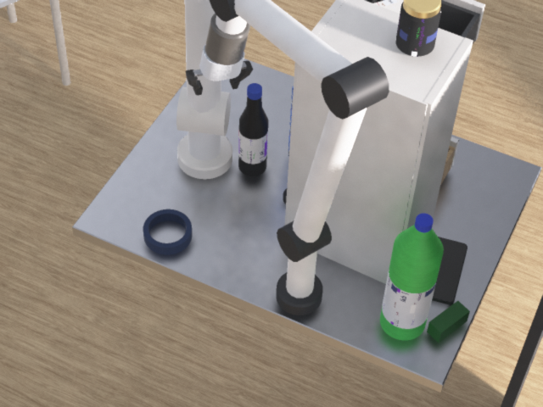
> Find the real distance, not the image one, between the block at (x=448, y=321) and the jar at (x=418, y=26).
Around 0.60 meters.
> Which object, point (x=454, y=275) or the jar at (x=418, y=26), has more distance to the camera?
Point (x=454, y=275).
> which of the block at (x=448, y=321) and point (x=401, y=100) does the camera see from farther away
The block at (x=448, y=321).
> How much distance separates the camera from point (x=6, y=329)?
Around 3.24 meters.
